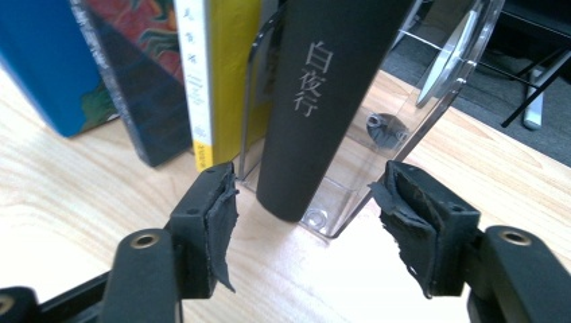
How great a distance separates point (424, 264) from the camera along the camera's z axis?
0.076 metres

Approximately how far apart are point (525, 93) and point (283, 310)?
1.894 metres

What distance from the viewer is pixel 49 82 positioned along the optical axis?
19.5 centimetres

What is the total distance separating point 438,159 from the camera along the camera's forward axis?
10.56 inches

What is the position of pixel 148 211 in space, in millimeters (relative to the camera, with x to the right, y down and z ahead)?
(-92, 34, 198)

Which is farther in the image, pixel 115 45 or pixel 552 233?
pixel 552 233

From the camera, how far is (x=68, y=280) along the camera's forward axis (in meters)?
0.168

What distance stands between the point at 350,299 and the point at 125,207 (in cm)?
16.1

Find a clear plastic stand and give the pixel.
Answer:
[416, 115]

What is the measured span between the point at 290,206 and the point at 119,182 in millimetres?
123

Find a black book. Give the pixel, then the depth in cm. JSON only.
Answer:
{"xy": [330, 86], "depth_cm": 11.5}

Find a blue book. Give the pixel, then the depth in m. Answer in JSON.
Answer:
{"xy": [46, 61], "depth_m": 0.187}

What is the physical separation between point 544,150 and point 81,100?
172.3 cm

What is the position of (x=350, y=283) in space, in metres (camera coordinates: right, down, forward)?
(0.044, 0.081, 0.193)

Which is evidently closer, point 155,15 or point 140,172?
point 155,15

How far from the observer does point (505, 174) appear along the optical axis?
27.2 cm

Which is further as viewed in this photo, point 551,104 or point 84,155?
point 551,104

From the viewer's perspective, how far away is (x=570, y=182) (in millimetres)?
280

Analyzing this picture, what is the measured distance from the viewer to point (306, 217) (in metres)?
0.213

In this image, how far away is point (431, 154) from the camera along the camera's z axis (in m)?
0.271
